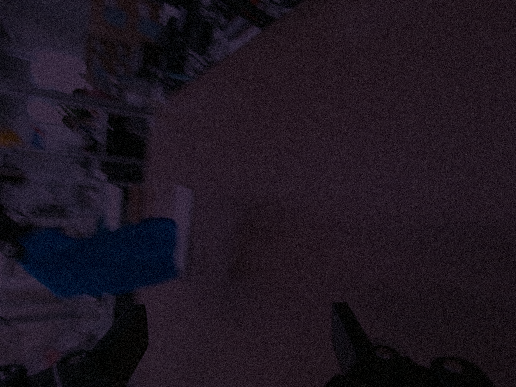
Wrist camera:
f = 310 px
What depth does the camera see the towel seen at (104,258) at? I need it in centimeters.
49.9 cm
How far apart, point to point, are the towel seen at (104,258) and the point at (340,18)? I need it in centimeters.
49.8 cm
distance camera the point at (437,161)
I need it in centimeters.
28.7 cm
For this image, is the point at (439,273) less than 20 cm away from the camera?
No
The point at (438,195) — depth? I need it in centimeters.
28.3 cm
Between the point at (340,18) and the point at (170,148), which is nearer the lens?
The point at (340,18)
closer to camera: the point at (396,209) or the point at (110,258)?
The point at (396,209)
